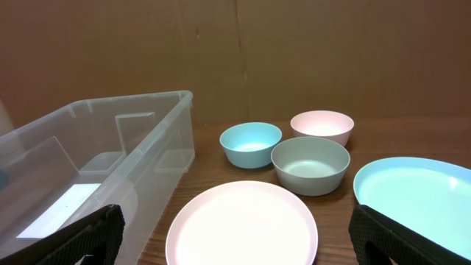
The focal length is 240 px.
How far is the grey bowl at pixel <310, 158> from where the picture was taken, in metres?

0.432 metres.

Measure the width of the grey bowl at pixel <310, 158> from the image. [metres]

0.114 metres.

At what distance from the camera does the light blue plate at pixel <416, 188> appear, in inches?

13.5 inches.

